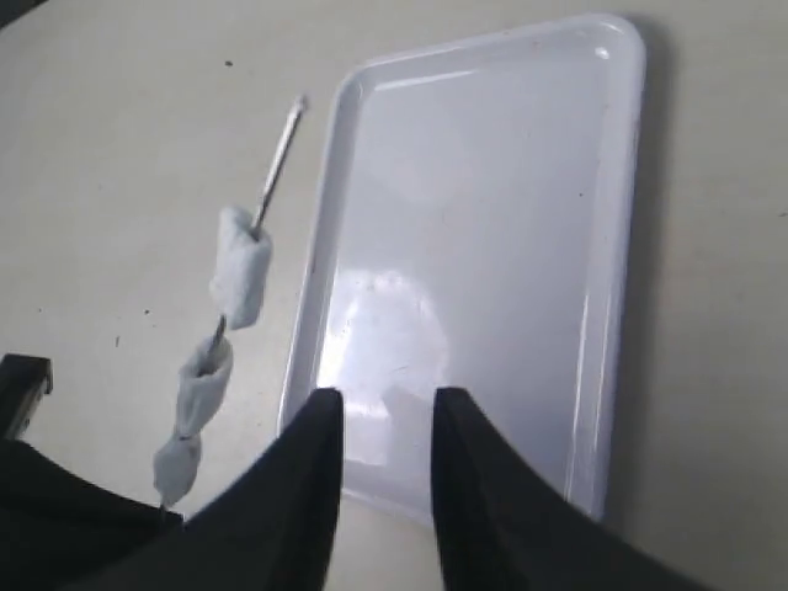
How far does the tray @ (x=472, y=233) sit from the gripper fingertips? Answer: Roughly 222 mm.
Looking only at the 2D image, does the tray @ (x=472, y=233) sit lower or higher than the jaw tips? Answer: Higher.
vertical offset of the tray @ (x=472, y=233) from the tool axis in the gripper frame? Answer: 25 mm down.
